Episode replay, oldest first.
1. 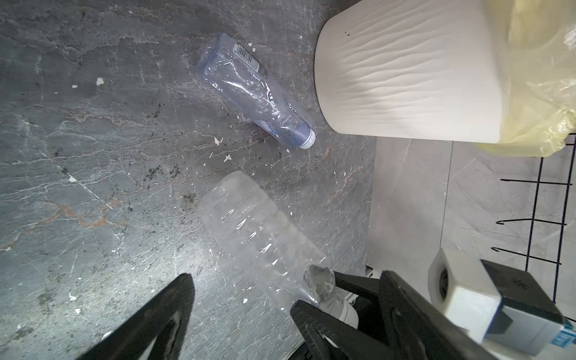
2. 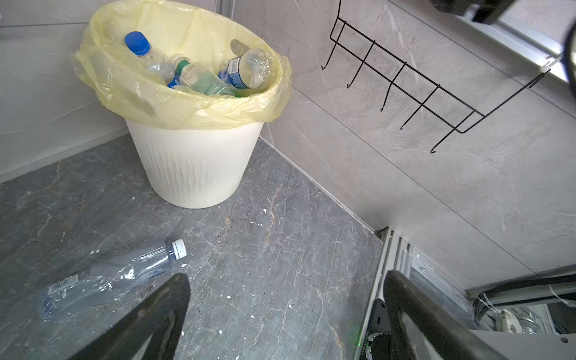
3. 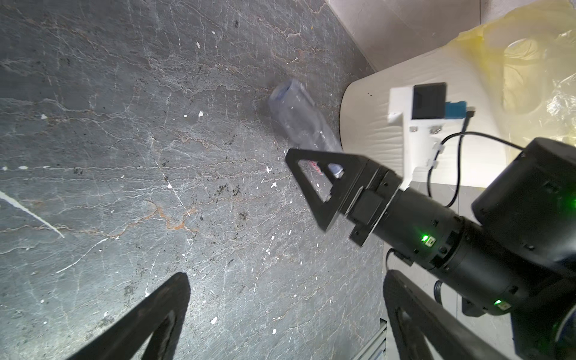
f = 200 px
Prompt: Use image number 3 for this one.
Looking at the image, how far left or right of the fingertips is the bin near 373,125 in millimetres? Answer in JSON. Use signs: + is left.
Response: {"left_mm": -167}

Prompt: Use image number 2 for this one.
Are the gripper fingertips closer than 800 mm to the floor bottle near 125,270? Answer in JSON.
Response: {"answer": true}

